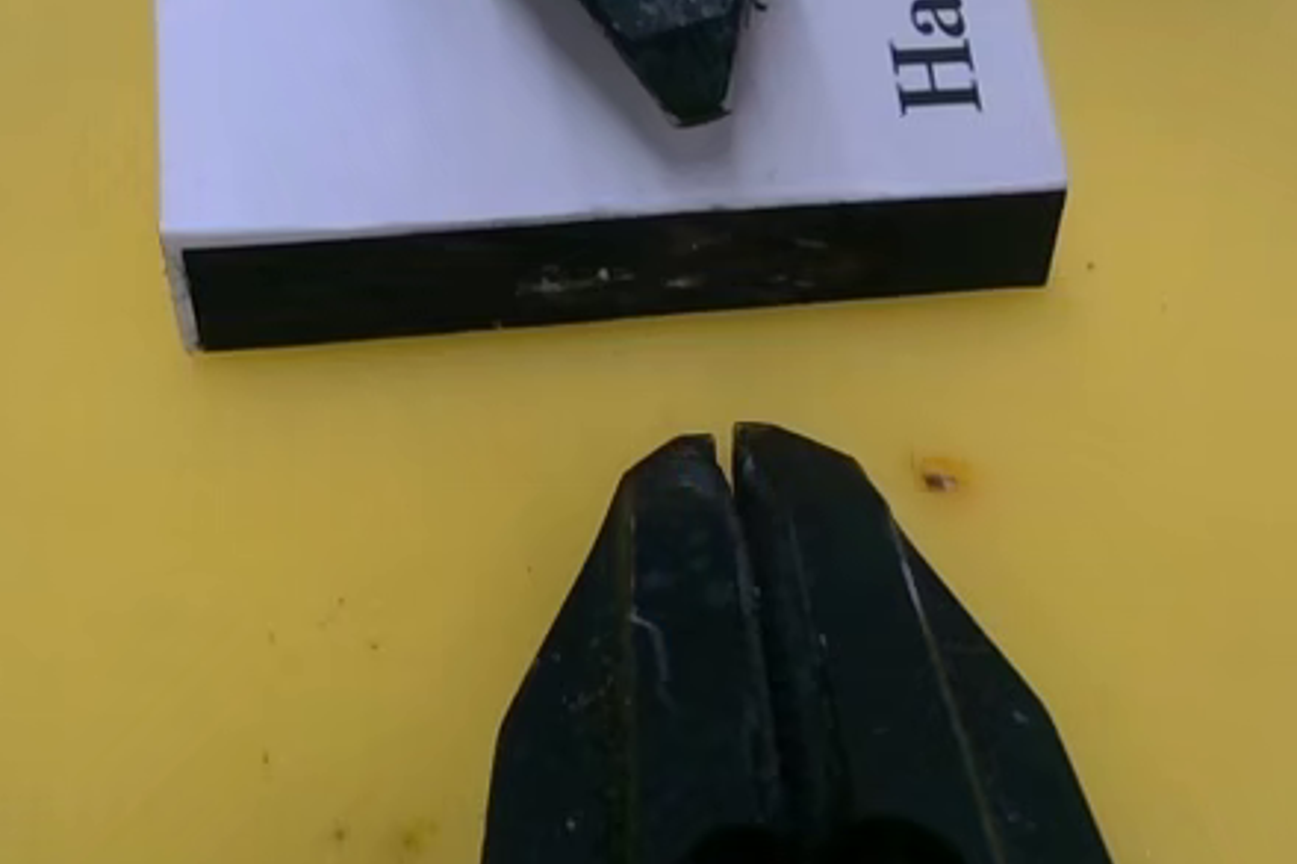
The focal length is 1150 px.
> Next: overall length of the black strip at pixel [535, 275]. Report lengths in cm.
I'd say 8.3 cm.
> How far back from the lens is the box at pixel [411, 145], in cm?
Approximately 10.3 cm.
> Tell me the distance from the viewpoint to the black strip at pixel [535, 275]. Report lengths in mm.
That's 107 mm.
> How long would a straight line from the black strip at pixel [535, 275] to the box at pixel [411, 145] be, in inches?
That's roughly 0.6 in.
